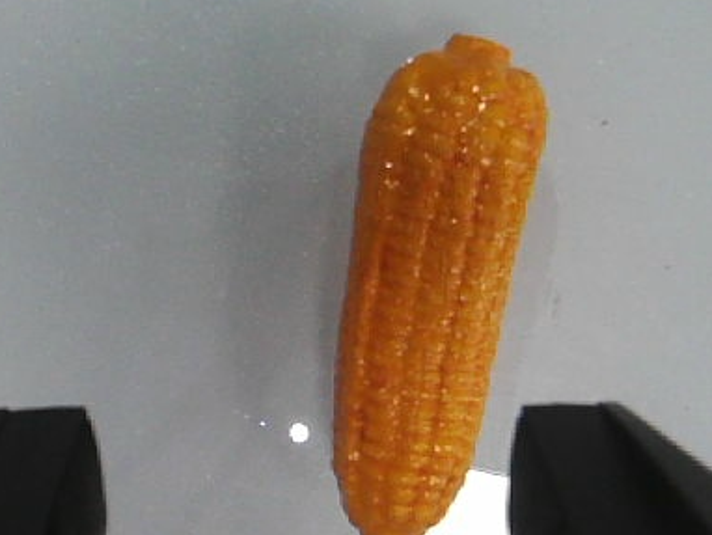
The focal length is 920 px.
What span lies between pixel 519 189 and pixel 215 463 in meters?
0.12

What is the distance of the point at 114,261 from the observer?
27.3cm

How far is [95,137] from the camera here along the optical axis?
0.892 feet

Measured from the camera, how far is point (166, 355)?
0.27 metres

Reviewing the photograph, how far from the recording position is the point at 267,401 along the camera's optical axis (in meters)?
0.27

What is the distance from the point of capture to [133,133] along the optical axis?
272mm

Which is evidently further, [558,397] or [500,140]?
[558,397]

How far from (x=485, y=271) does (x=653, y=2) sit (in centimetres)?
10.1

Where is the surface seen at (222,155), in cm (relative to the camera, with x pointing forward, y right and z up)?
(27.2, -4.0, 3.4)

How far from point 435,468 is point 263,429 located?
60mm

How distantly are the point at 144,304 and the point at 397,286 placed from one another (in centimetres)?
8.5

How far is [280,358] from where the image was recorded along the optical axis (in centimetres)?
27.4

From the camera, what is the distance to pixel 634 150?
10.72 inches

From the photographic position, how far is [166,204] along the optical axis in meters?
0.27

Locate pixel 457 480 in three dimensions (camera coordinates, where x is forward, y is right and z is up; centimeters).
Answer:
(24.4, 2.6, -5.5)

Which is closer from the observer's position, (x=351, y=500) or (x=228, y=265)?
(x=351, y=500)

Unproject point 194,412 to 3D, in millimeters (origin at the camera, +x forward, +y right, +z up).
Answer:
(274, -48, -44)

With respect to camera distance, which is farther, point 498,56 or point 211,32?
point 211,32

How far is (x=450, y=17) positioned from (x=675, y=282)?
0.329 feet

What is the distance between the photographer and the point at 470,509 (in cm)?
27.5
